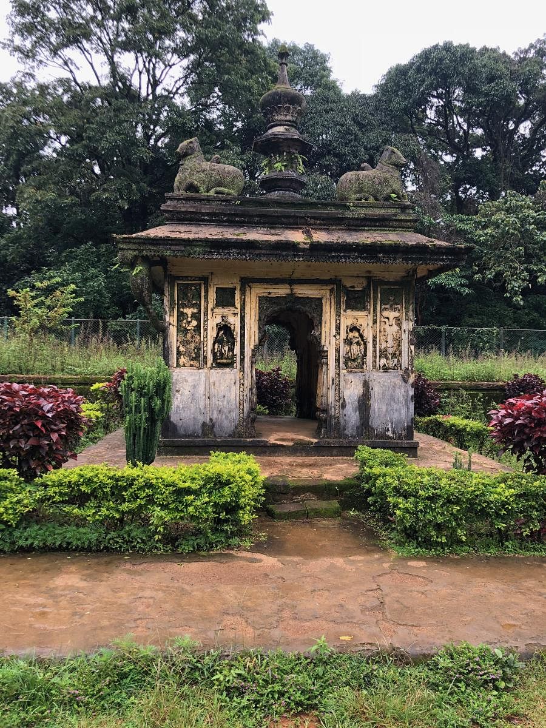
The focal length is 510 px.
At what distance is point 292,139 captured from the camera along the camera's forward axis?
29.6ft

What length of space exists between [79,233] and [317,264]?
18442 mm

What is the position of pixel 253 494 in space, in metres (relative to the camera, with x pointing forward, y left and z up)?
(4.89, 0.18, -1.24)

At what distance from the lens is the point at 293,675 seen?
273 centimetres

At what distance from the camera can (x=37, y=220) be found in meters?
21.0

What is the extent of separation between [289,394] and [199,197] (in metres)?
6.18

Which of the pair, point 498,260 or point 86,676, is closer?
point 86,676

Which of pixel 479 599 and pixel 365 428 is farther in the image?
pixel 365 428

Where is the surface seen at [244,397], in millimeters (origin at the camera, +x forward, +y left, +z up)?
(7363, 406, -484)

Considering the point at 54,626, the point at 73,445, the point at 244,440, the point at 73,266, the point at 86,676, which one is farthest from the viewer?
the point at 73,266

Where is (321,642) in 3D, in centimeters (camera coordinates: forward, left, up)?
(295, -28, -160)

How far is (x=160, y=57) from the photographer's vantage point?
21156 mm

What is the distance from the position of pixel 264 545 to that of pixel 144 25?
2213cm

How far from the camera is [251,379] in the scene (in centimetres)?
742

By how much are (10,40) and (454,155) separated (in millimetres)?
21543

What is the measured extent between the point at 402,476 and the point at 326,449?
2.31 meters

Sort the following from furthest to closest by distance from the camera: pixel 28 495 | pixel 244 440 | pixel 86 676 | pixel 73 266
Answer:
pixel 73 266 → pixel 244 440 → pixel 28 495 → pixel 86 676

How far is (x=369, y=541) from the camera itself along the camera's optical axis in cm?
485

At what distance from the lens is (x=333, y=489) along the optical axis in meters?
5.73

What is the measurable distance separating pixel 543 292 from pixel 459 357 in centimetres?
1066

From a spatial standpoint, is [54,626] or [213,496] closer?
[54,626]

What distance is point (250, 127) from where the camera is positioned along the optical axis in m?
22.7

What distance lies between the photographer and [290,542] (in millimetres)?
4781
